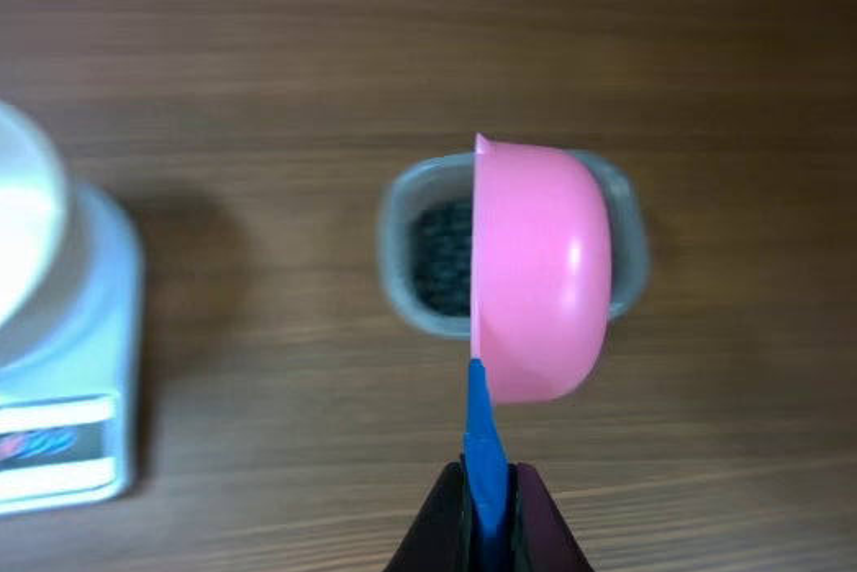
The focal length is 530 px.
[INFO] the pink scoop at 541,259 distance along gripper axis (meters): 0.033
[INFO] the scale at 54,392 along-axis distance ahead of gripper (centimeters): 19.3
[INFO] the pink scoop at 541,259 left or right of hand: right
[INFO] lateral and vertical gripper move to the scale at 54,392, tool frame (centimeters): left 26.7, down 11.6
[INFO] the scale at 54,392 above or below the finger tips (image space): above
